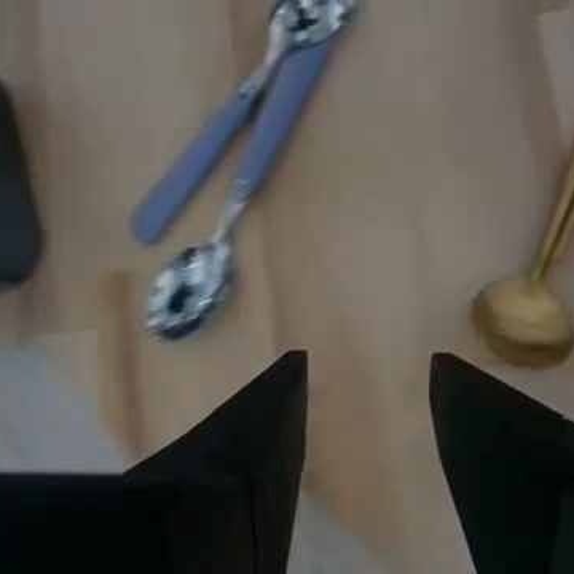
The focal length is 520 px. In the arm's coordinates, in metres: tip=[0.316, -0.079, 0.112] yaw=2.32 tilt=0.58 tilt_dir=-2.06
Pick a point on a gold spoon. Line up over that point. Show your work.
Gold spoon: at (523, 319)
Going straight down, the gripper lands at: (411, 388)
Error right in the picture ≈ 0.046 m
Error up in the picture ≈ 0.026 m
Picture right, in the arm's axes = (cos(yaw), sin(yaw)) = (cos(2.32), sin(2.32)) = (-0.681, 0.732)
Picture up, in the arm's axes = (-sin(yaw), cos(yaw)) = (-0.732, -0.681)
Move = error right * picture right + error up * picture up = 0.046 * (-0.681, 0.732) + 0.026 * (-0.732, -0.681) = (-0.050, 0.016) m
Target = tip + move = (0.316, -0.079) + (-0.050, 0.016) = (0.266, -0.063) m
Length of the move = sqrt((-0.050)^2 + 0.016^2) = 0.052 m
Already lined up (within 0.02 m)? 0.052 >= 0.02, so no
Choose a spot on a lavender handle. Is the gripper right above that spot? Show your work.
Lavender handle: at (303, 64)
Going straight down, the gripper lands at: (411, 388)
Error right in the picture ≈ -0.045 m
Error up in the picture ≈ 0.151 m
Picture right, in the arm's axes = (cos(yaw), sin(yaw)) = (cos(2.32), sin(2.32)) = (-0.681, 0.732)
Picture up, in the arm's axes = (-sin(yaw), cos(yaw)) = (-0.732, -0.681)
Move = error right * picture right + error up * picture up = -0.045 * (-0.681, 0.732) + 0.151 * (-0.732, -0.681) = (-0.080, -0.136) m
Target = tip + move = (0.316, -0.079) + (-0.080, -0.136) = (0.236, -0.215) m
Length of the move = sqrt((-0.080)^2 + (-0.136)^2) = 0.158 m
Lined up (within 0.02 m)? 0.158 >= 0.02, so no
